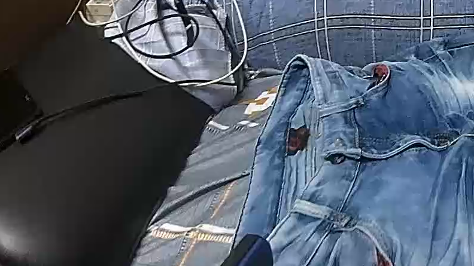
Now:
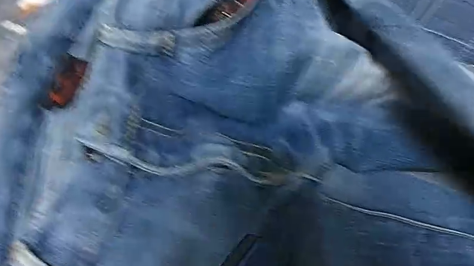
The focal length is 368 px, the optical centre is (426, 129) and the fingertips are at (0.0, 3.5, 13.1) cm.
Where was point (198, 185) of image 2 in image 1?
[403, 158]
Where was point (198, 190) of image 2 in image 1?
[403, 161]
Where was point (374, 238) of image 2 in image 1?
out of view
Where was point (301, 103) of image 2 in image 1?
[448, 110]
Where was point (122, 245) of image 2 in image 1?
[362, 193]
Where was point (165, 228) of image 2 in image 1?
[387, 182]
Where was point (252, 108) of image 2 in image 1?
[420, 119]
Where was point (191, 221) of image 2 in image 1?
[401, 176]
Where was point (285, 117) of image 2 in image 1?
[443, 117]
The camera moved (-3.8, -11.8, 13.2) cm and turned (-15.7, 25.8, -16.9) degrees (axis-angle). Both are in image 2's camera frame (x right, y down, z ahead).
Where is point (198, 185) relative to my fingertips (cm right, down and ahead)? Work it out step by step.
Match in image 1: (403, 158)
Lens distortion: noticeable, but triangulation still works here
With the camera's turn undone = (403, 158) rotated by (15.7, -25.8, 16.9) degrees = (225, 15)
Disparity in y = 15 − 185 = -170 px
Pixels from centre = 15 − 129 = -114 px
Depth = (focal length × move down − pixels from centre × move ahead) / disparity = (368 × (-11.8) − (-114) × 13.2) / (-170) = (-4342.4 − (-1504.8)) / (-170) = -2837.6 / (-170) = 16.7 cm
Right of the camera ≈ -12.1 cm
Down from the camera ≈ 3.0 cm
Offset = (right, down, depth) − fingertips = (-12.1, 3.0, 16.7) − (0.0, 3.5, 13.1) = (-12.1, -0.5, 3.6) cm
Between the fingers? no
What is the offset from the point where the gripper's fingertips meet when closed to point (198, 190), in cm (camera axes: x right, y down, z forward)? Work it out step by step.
Match in image 1: (403, 161)
Lens distortion: noticeable, but triangulation still works here
With the camera's turn undone = (403, 161) rotated by (15.7, -25.8, 16.9) degrees = (224, 19)
Disparity in y = 19 − 190 = -171 px
Pixels from centre = 19 − 129 = -110 px
Depth = (focal length × move down − pixels from centre × move ahead) / disparity = (368 × (-11.8) − (-110) × 13.2) / (-171) = (-4342.4 − (-1452)) / (-171) = -2890.4 / (-171) = 16.9 cm
Right of the camera ≈ -12.3 cm
Down from the camera ≈ 3.3 cm
Offset = (right, down, depth) − fingertips = (-12.3, 3.3, 16.9) − (0.0, 3.5, 13.1) = (-12.3, -0.2, 3.8) cm
Between the fingers? no
